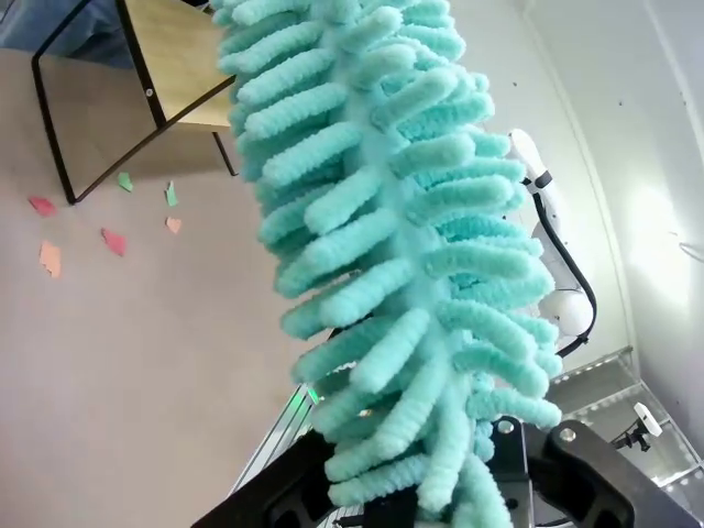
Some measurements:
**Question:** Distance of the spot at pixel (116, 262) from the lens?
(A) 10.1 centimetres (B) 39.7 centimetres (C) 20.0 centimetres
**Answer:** B

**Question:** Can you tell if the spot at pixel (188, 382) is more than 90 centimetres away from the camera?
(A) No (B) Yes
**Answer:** A

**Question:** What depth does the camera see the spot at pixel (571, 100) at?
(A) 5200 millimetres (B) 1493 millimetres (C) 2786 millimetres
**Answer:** C

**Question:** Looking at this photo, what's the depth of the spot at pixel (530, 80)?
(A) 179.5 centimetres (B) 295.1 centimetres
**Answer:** B

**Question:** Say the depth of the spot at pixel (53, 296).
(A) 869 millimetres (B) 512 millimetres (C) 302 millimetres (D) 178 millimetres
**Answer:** C

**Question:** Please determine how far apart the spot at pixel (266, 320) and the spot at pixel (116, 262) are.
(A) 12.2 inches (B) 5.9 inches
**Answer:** A

